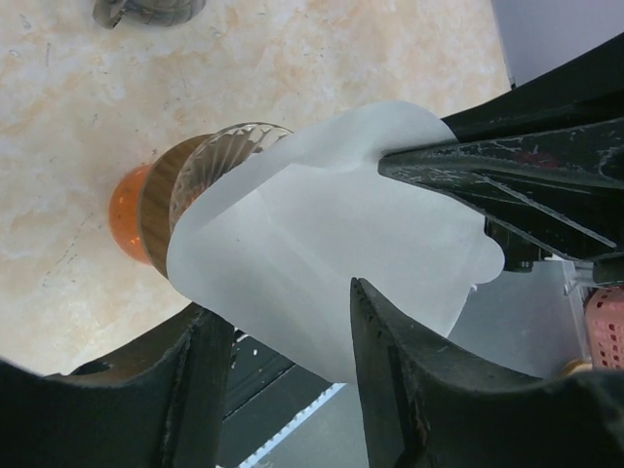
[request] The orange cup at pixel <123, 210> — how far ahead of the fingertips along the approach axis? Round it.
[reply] 16 cm
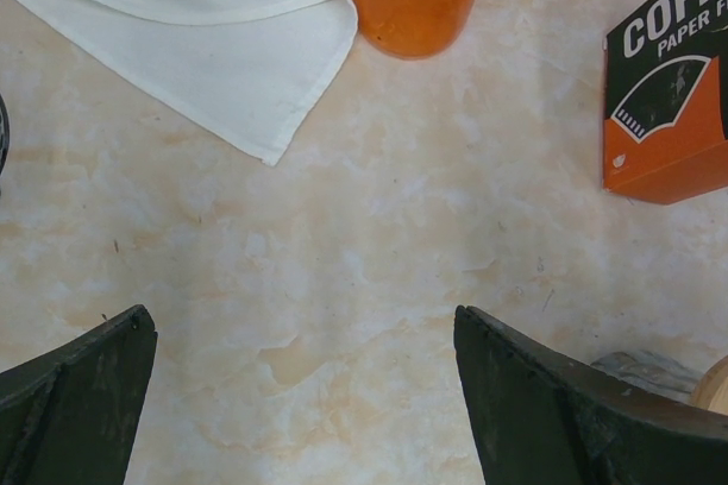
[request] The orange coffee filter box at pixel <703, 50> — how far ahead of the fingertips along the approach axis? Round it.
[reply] 21 cm
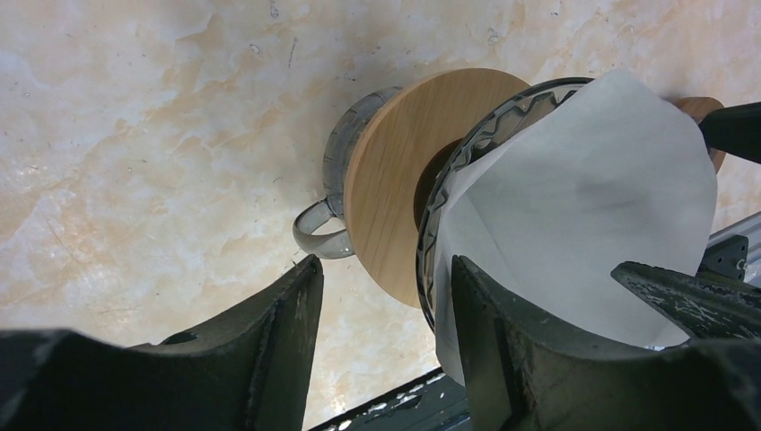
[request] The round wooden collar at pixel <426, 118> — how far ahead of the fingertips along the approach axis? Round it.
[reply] 6 cm
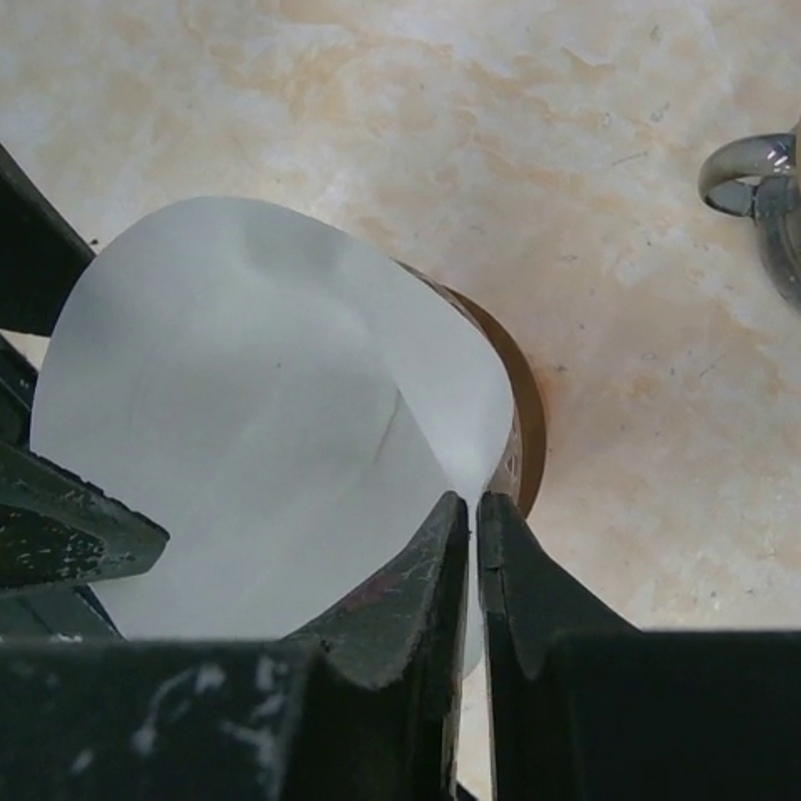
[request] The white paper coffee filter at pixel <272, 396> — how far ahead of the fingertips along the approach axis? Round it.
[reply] 2 cm
